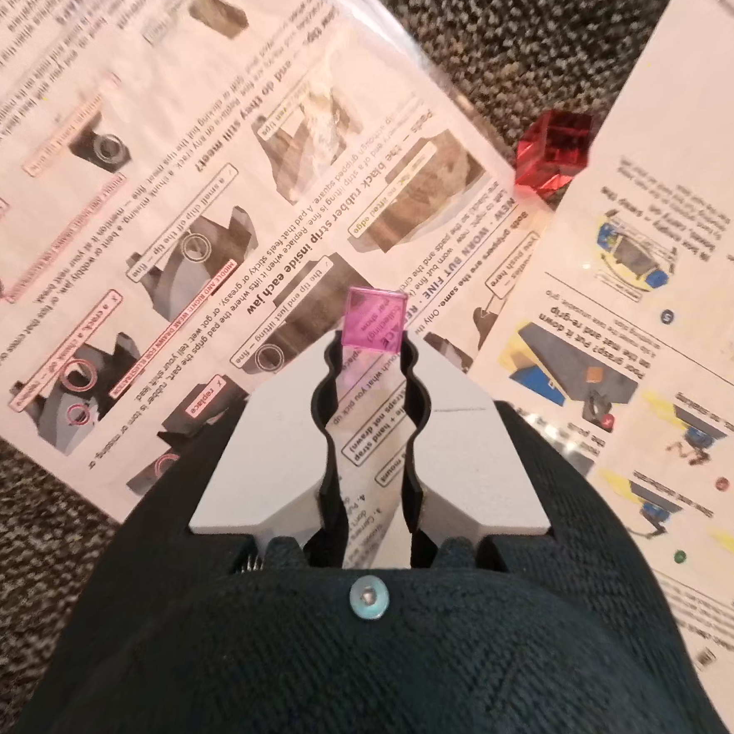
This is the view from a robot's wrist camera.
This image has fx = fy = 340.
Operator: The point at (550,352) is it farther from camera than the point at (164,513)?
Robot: yes
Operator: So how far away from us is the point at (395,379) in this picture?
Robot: 18.5 centimeters
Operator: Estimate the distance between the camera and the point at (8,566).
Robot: 18.0 centimeters
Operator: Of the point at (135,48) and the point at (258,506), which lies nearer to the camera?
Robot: the point at (258,506)
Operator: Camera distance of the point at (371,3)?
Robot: 16.7 centimeters
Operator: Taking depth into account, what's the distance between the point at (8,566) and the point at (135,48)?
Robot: 26.9 centimeters
